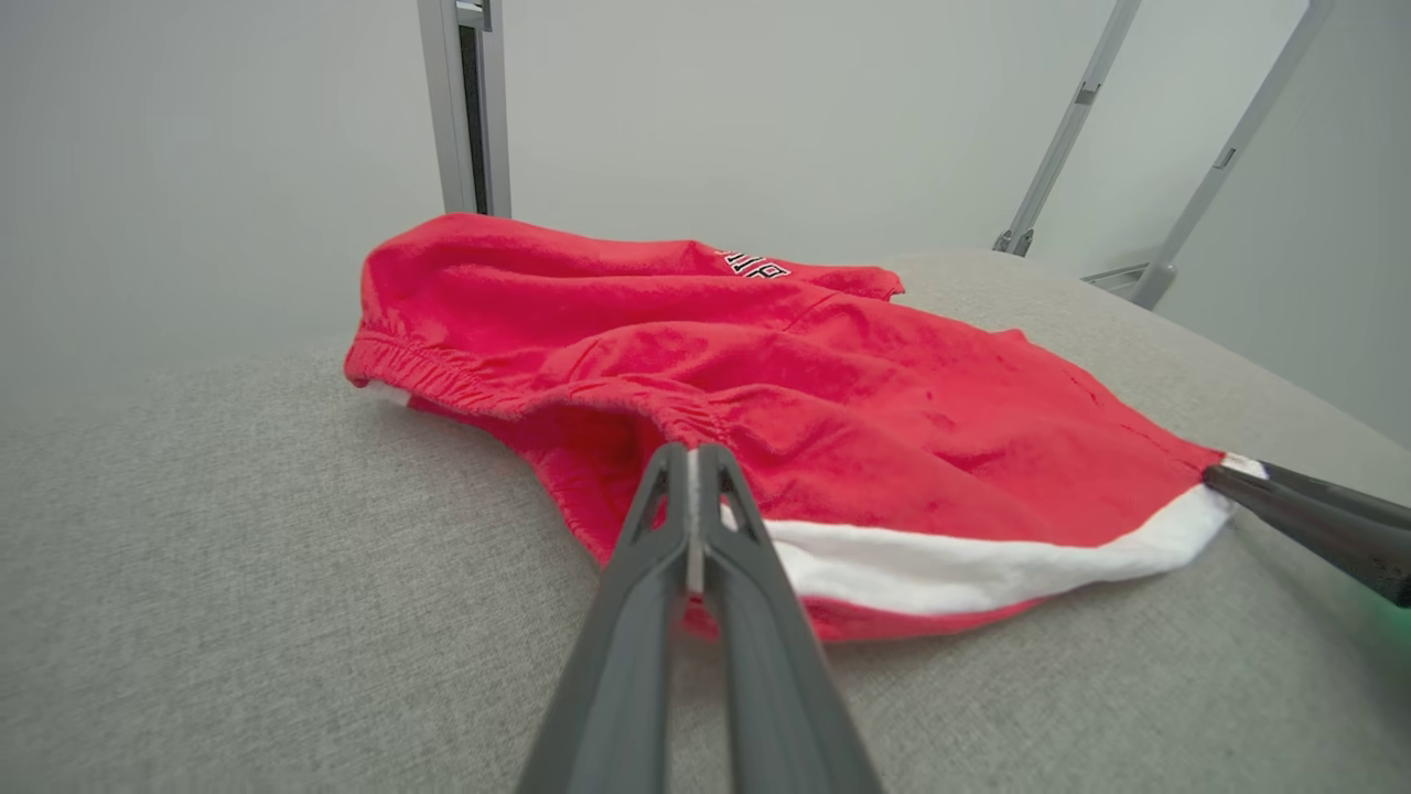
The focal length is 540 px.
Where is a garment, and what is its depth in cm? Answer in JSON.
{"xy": [967, 486], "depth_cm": 17.5}
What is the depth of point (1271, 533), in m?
0.233
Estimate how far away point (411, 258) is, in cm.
21.0
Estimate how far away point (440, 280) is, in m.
0.217
